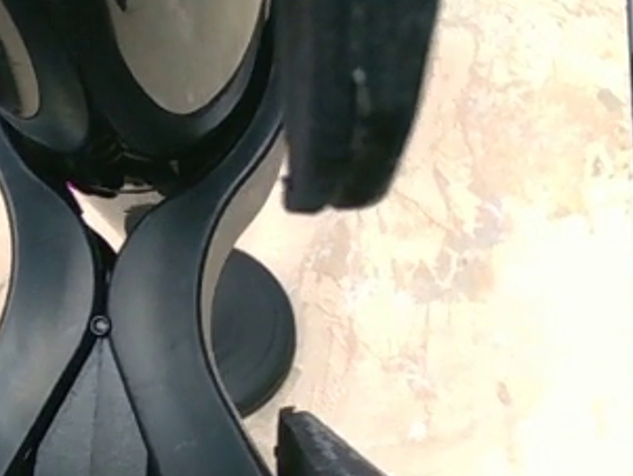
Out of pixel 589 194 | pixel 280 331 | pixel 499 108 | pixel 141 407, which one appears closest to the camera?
pixel 141 407

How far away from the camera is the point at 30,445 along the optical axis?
120 millimetres

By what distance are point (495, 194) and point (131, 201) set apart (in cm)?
43.6

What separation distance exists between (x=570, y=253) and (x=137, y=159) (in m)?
0.441

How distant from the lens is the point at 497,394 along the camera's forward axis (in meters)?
0.471

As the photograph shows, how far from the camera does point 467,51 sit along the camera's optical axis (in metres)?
0.618

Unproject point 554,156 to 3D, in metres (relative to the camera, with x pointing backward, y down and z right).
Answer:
(-0.567, -0.047, 0.136)

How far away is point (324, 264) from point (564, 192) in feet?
0.482

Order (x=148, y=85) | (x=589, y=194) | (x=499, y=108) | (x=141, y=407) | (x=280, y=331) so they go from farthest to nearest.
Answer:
(x=499, y=108) → (x=589, y=194) → (x=280, y=331) → (x=141, y=407) → (x=148, y=85)

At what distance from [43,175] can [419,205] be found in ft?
1.378

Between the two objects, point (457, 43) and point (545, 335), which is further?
point (457, 43)

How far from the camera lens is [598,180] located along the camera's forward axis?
1.831 feet

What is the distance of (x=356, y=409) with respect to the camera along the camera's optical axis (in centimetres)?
46.0

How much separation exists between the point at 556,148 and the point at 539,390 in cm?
16.4

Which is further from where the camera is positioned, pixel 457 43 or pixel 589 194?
pixel 457 43

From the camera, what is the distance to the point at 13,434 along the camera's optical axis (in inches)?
4.69

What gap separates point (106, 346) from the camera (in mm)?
127

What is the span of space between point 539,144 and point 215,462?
0.481 m

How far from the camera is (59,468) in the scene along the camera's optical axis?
0.393 ft

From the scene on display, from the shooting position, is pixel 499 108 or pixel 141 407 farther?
pixel 499 108

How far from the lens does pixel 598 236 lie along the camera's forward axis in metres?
0.534

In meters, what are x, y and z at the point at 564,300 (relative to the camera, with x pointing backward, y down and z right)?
(-0.509, 0.034, 0.128)

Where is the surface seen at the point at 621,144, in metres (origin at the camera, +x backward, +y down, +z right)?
(-0.576, -0.054, 0.175)
